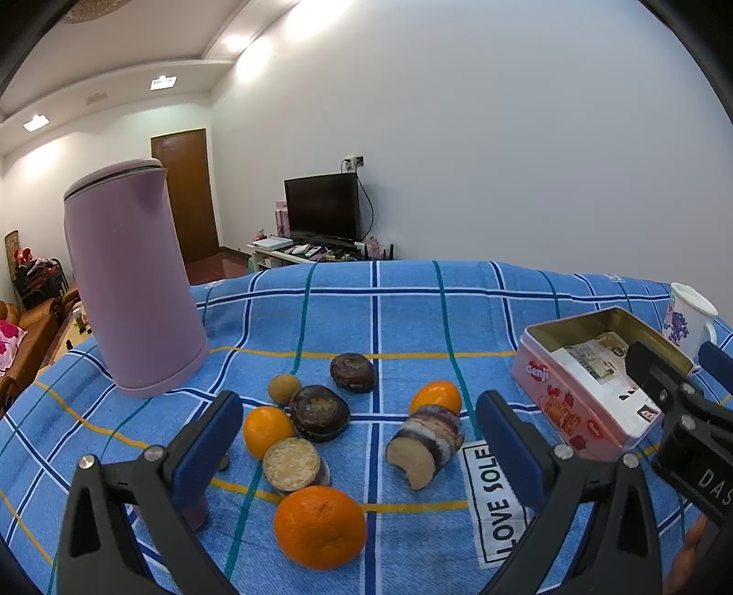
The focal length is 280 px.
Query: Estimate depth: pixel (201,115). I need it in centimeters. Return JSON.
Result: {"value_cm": 300.4}
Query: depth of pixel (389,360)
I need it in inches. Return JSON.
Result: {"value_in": 10.9}
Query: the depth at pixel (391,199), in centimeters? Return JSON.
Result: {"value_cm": 159.5}
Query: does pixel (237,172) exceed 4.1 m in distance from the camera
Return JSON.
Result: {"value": false}
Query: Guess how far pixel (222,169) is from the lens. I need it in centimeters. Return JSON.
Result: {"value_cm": 321.5}
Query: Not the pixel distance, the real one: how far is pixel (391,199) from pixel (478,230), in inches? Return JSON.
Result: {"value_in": 22.6}
